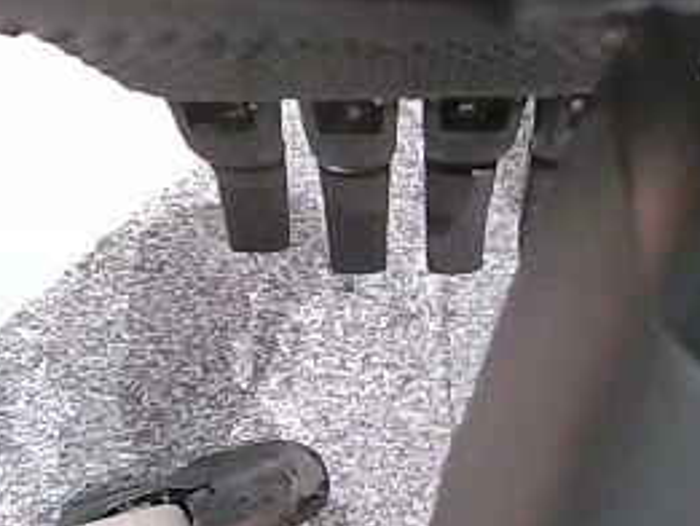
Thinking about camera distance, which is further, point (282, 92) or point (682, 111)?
point (282, 92)

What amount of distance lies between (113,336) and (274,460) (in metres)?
0.146

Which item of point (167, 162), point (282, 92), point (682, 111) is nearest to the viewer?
point (682, 111)

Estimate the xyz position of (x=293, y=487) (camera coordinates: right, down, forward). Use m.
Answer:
(-0.039, 0.159, 0.570)

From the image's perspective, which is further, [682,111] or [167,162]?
[167,162]

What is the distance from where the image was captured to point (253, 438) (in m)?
0.593

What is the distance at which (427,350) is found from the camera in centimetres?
62.1

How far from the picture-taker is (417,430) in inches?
24.04

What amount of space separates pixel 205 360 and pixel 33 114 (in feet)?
0.713

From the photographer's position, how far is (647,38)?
0.063m

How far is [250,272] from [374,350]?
0.110 metres

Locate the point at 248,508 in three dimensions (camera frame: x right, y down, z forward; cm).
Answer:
(-6.8, 16.8, 55.1)

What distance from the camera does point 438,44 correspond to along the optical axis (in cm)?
7.1

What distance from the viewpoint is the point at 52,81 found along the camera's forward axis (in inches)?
24.18

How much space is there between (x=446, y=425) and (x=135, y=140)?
12.44 inches

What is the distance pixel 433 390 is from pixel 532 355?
553mm

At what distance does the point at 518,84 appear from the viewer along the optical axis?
81 millimetres

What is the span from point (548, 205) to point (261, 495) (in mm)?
515

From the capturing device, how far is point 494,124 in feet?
0.461

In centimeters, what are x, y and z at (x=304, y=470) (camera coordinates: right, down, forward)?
(-3.2, 15.0, 58.0)

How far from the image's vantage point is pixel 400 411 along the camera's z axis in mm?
611

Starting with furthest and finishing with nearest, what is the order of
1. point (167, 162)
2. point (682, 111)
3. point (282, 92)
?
point (167, 162)
point (282, 92)
point (682, 111)
